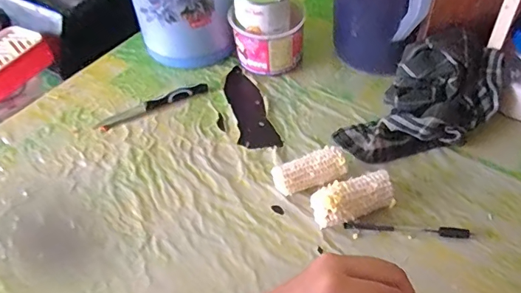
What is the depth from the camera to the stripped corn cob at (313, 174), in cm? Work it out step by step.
Edge pixels: (274, 185), (345, 157)
True size across the view ≈ 8.5 cm
Size in the image = √((345 - 274)² + (185 - 157)²) = 76 px
Focal length ≈ 440 px
Distance = focal length · true size / size in the image = 440 · 8.5 / 76 = 49.2 cm
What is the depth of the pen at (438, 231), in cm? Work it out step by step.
Edge pixels: (343, 223), (471, 235)
True size across the view ≈ 13.5 cm
Size in the image = √((471 - 343)² + (235 - 223)²) = 129 px
Distance = focal length · true size / size in the image = 440 · 13.5 / 129 = 46.0 cm
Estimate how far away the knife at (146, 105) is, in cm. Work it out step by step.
Edge pixels: (96, 127), (207, 85)
True size across the view ≈ 15.7 cm
Size in the image = √((207 - 96)² + (127 - 85)²) = 119 px
Distance = focal length · true size / size in the image = 440 · 15.7 / 119 = 58.1 cm
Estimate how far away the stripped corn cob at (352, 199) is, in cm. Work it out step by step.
Edge pixels: (312, 210), (393, 186)
True size across the view ≈ 8.9 cm
Size in the image = √((393 - 312)² + (210 - 186)²) = 84 px
Distance = focal length · true size / size in the image = 440 · 8.9 / 84 = 46.6 cm
